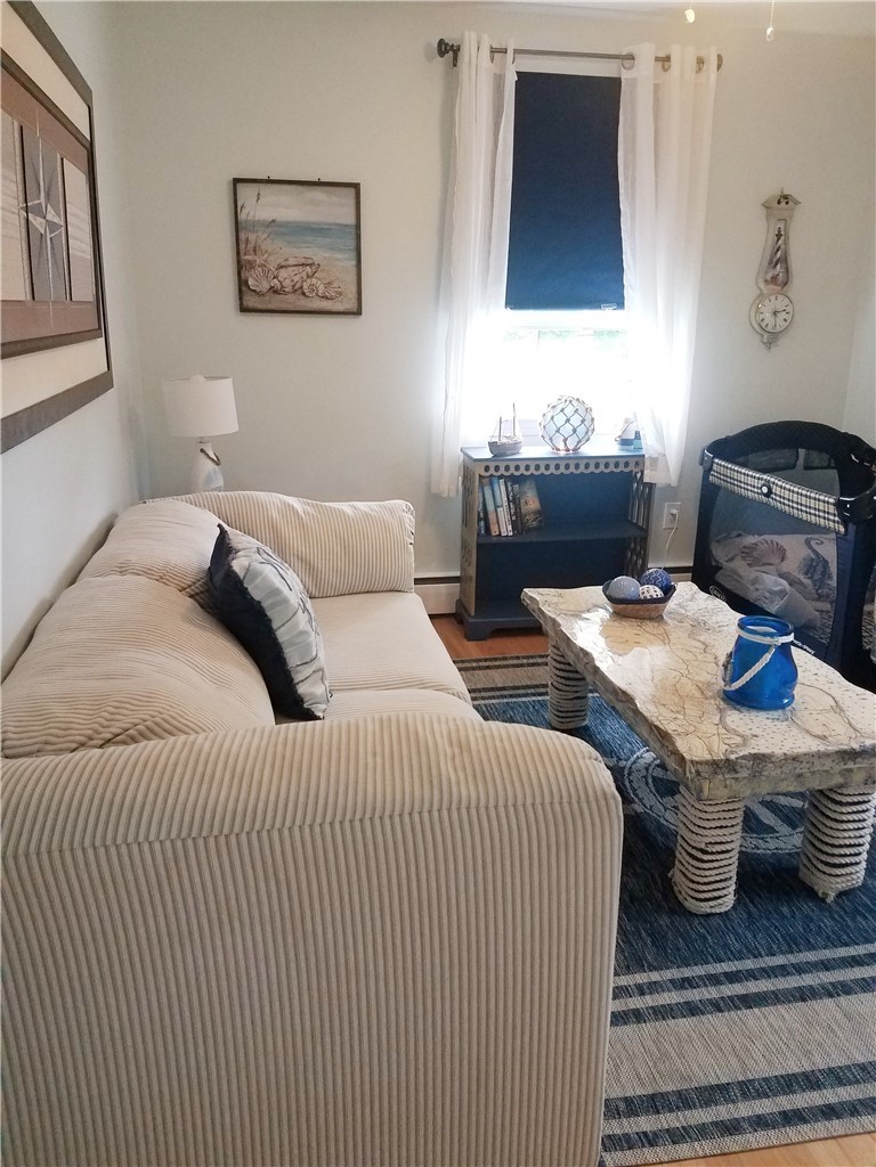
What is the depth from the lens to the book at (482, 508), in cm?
351.8
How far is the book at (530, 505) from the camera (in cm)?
347.8
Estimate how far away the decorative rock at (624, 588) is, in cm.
256.5
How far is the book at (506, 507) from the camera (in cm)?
350.2
